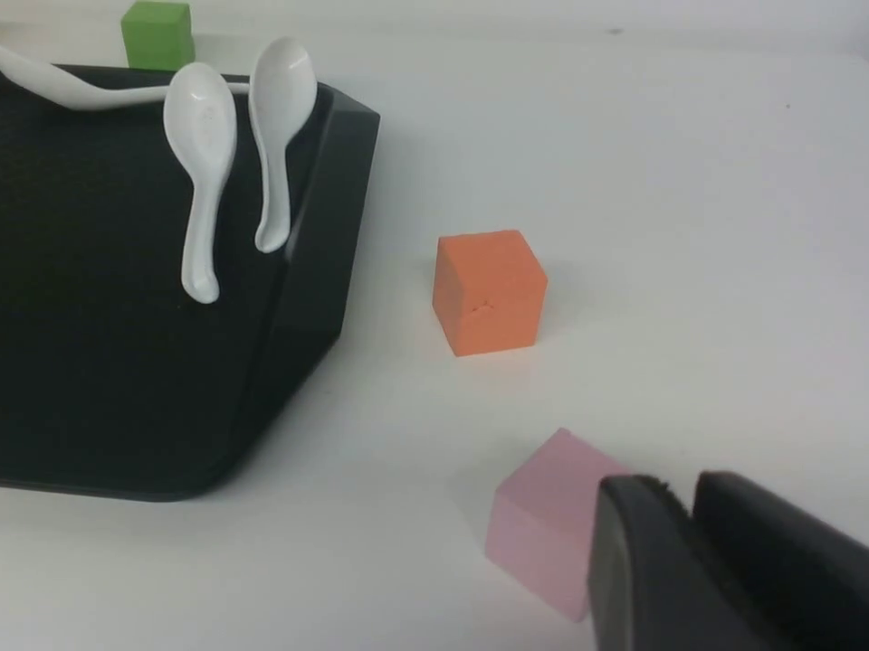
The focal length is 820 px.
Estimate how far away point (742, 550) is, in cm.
9.3
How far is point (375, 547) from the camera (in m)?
0.274
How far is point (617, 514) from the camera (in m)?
0.099
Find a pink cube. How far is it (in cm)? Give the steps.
Location: (547, 495)
Endpoints: (530, 588), (576, 437)
Span in pixels = sqrt((576 - 530)^2 + (588 - 437)^2) = 158 px
Physical span ≈ 5.0 cm
Distance from the camera = focal length * physical span / span in pixels = 820 * 5.0 / 158 = 25.9 cm
